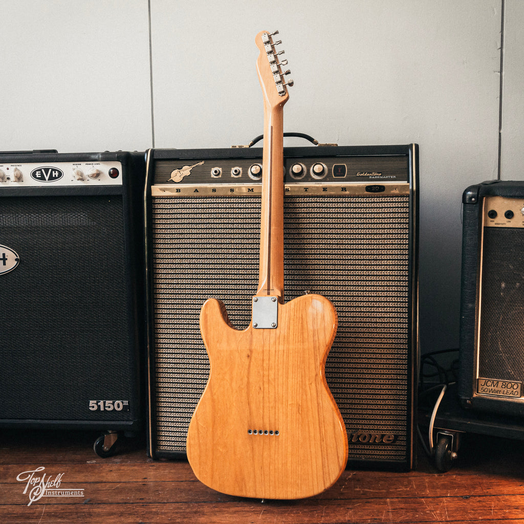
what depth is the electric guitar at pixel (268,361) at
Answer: roughly 135.5cm
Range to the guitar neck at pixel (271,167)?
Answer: roughly 143.2cm
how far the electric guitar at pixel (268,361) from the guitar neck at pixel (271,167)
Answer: roughly 41.7cm
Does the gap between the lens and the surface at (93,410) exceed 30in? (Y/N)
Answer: Y
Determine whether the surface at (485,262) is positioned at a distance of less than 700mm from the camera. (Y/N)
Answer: N
